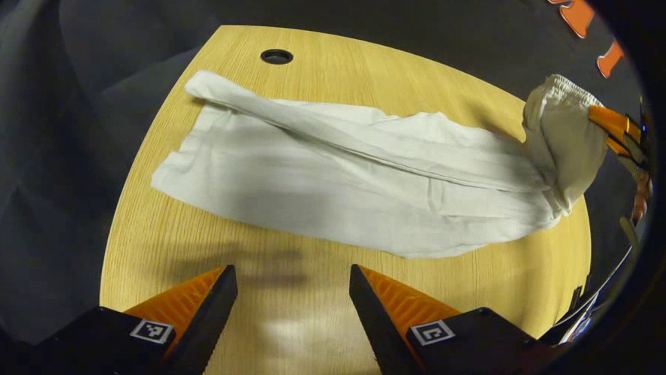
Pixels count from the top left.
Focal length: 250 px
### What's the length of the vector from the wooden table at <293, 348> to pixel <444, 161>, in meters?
0.279 meters or so.

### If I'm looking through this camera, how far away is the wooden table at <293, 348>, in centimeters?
About 15.6 centimeters from the camera.

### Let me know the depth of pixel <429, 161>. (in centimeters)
Around 26.6 centimeters.

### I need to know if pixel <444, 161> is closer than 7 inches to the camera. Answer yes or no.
No.

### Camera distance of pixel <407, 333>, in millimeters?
77 millimeters, roughly.

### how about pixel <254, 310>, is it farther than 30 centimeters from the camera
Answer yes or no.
No.

